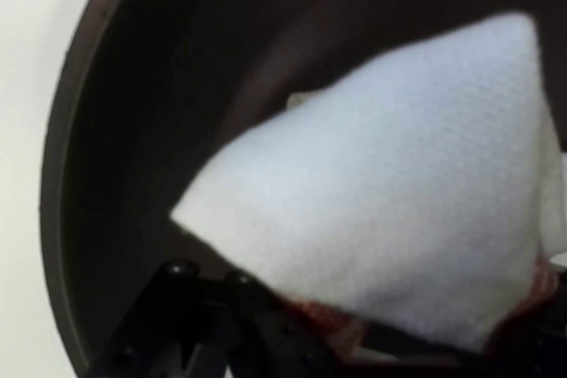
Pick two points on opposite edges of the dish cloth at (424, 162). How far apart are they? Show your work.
Real size ≈ 8.5 cm
Endpoints: (305, 301), (536, 33)
Size in pixels = √((536 − 305)² + (301 − 33)²) = 354 px
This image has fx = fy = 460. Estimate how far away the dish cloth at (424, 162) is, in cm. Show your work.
Depth = focal length × real size ÷ size in pixels = 460 × 8.5 ÷ 354 = 11.0 cm
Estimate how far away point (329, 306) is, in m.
0.118
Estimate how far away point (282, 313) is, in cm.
11.1
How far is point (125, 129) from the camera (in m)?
0.161
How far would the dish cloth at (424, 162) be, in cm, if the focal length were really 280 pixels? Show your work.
Depth = focal length × real size ÷ size in pixels = 280 × 8.5 ÷ 354 = 6.7 cm
